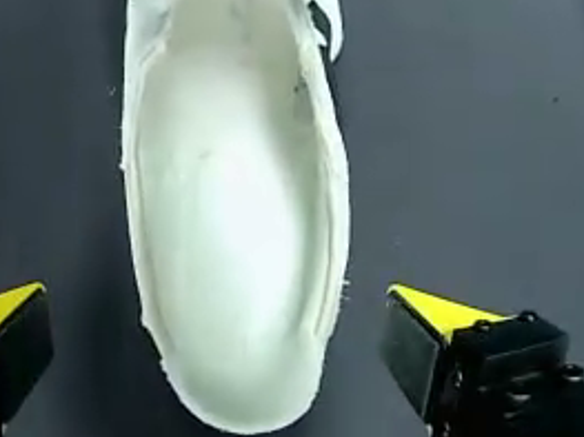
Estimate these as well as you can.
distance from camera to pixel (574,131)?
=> 11 inches
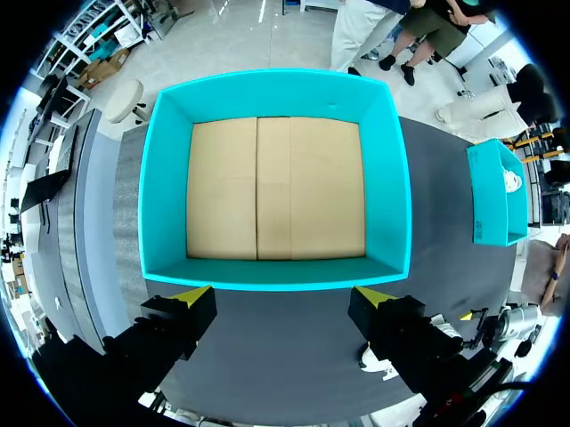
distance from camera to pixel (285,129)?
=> 14 inches
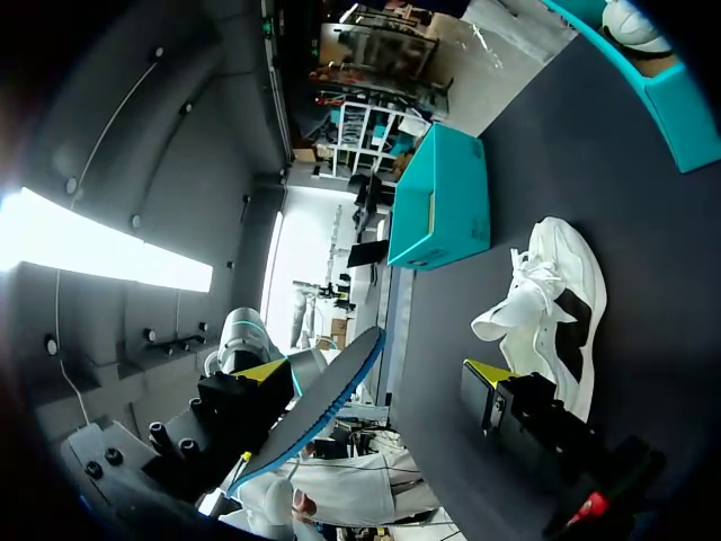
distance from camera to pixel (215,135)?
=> 101 inches
